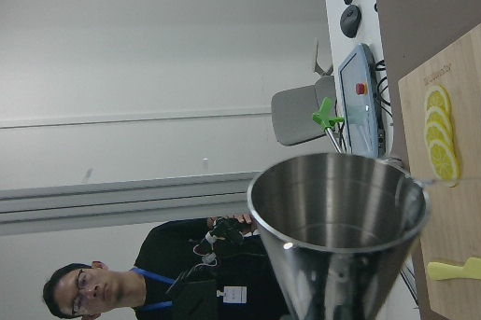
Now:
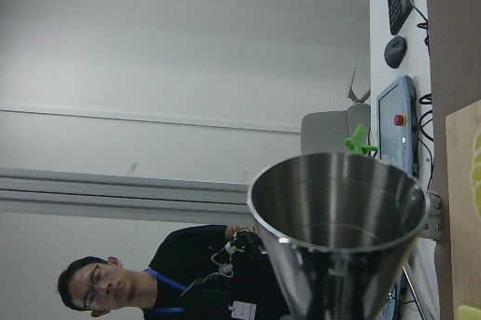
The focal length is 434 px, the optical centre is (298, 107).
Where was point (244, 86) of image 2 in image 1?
[209, 73]
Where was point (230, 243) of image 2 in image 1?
[210, 233]
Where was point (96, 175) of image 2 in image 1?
[51, 184]
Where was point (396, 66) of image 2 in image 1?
[353, 35]
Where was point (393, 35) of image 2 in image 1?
[347, 5]
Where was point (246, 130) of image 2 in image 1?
[217, 117]
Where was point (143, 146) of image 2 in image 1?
[114, 146]
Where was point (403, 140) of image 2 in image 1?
[367, 108]
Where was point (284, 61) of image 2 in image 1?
[247, 42]
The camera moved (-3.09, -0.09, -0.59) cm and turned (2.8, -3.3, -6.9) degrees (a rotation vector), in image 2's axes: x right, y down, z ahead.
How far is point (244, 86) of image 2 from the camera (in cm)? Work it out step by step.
Same point in image 1: (209, 73)
Lens distortion: small
Without the rotation = (209, 73) rotated by (-2.8, 3.3, 6.9) degrees = (238, 86)
Disparity in x = 238 - 244 = -6 px, too small to triangulate
Estimated depth ≈ 266.7 cm
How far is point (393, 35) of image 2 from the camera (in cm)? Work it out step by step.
Same point in image 1: (347, 5)
Lens distortion: small
Without the rotation = (347, 5) rotated by (-2.8, 3.3, 6.9) degrees = (383, 34)
Disparity in x = 383 - 393 = -10 px
Pixels from centre = 383 - 298 = 85 px
Depth = (focal length · move right - pixels from centre · move ahead) / disparity = (434 · (-3.09) - 85 · (-0.59)) / (-10) = (-1341.06 - (-50.15)) / (-10) = -1290.91 / (-10) = 129.1 cm
